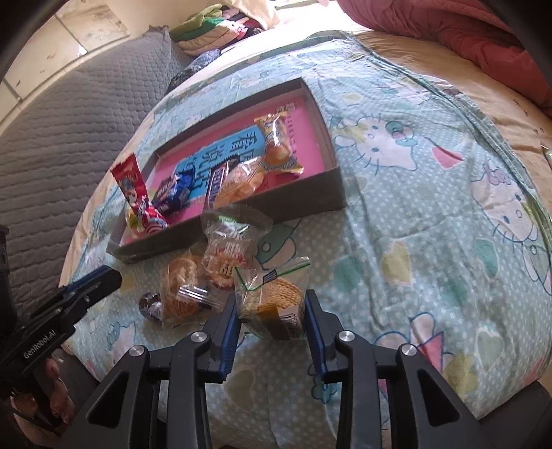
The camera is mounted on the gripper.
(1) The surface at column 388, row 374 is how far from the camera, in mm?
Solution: 62
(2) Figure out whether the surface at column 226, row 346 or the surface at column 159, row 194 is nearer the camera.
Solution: surface at column 226, row 346
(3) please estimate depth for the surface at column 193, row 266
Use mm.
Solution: 159
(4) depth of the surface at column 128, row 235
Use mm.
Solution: 268
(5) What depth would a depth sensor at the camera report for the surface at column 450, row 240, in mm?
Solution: 104
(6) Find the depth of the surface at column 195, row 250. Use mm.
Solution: 167
